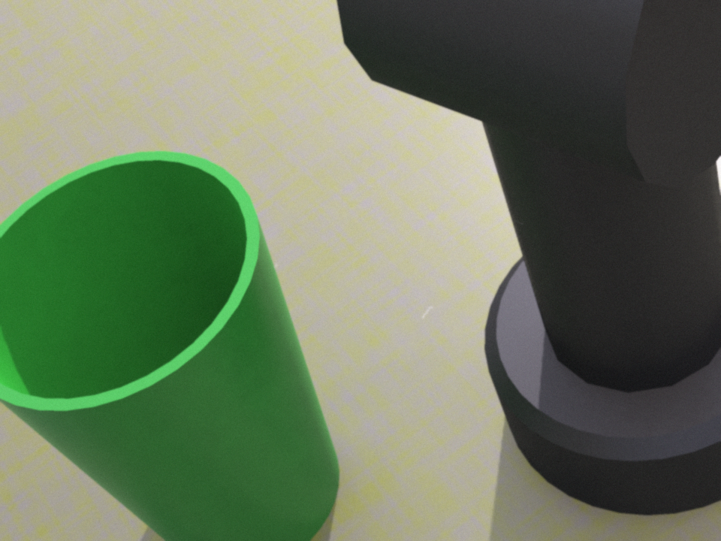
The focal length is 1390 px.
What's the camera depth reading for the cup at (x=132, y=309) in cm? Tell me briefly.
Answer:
37.2 cm or so.
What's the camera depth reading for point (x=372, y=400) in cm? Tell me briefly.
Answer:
40.2 cm or so.
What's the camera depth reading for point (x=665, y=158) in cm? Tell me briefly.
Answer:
25.6 cm or so.
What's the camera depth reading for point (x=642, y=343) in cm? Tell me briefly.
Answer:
32.3 cm or so.
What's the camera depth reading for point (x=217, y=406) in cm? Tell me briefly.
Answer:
31.3 cm or so.
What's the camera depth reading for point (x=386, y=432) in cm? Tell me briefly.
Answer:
39.4 cm or so.
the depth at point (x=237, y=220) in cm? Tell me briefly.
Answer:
33.5 cm, roughly.
